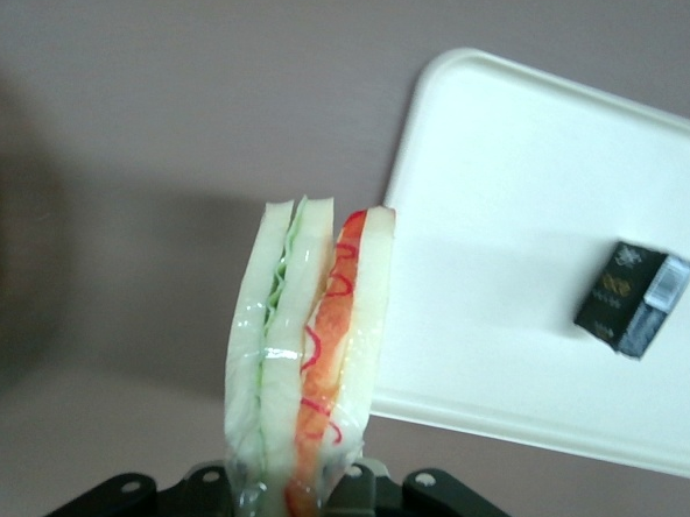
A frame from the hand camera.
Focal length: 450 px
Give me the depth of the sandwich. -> 114 mm.
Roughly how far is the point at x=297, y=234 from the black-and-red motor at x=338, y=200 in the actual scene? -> Not in frame.
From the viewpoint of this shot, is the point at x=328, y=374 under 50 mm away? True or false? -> False.
